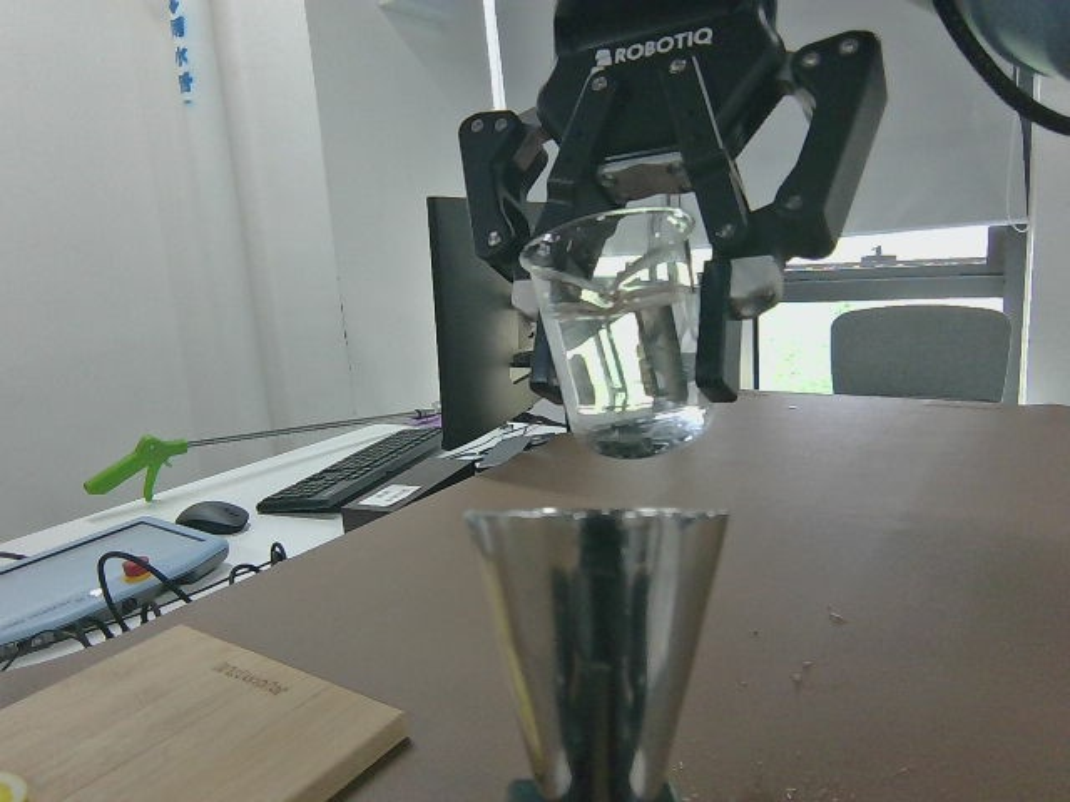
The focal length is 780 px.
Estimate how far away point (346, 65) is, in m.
2.406
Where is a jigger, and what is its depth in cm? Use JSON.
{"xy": [599, 592], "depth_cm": 11.4}
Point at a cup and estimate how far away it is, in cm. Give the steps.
Location: (614, 283)
Edges: (604, 213), (627, 457)
Size in the image = √((627 - 604)² + (457 - 213)²) = 245 px
Actual size ≈ 7.0 cm
Distance = focal length × actual size / size in the image = 780 × 7.0 / 245 = 22.3 cm
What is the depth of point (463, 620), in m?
0.608
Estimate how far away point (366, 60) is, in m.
2.468
